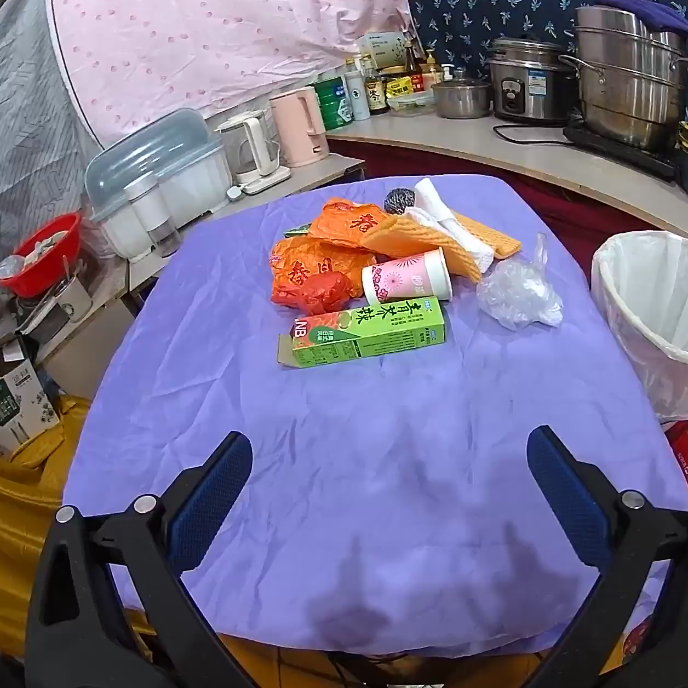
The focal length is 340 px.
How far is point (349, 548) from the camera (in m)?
0.20
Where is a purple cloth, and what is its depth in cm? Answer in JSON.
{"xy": [390, 521], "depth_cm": 21.6}
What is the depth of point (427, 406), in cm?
27.9
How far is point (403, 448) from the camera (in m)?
0.26
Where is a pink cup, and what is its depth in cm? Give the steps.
Pixel: (417, 276)
Opposite edges: (365, 294), (448, 272)
Size in pixels = √((448 - 365)² + (294 - 272)²) = 86 px
Real size ≈ 8.3 cm
Depth = focal length · real size / size in pixels = 340 · 8.3 / 86 = 32.8 cm
